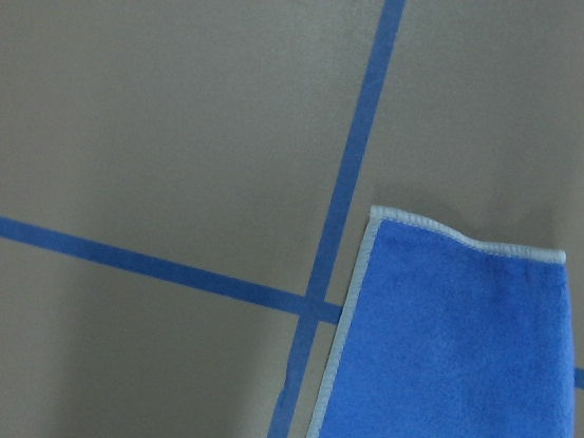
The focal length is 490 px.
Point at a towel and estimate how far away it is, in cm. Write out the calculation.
Pixel: (444, 408)
Opposite edges: (329, 356), (573, 373)
Span in the image = √((573 - 329)² + (373 - 356)²) = 245 px
Real span ≈ 12.0 cm
Distance = focal length · real span / span in the image = 490 · 12.0 / 245 = 24.0 cm
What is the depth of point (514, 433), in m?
0.242
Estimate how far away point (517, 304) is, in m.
0.241
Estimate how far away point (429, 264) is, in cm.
24.1
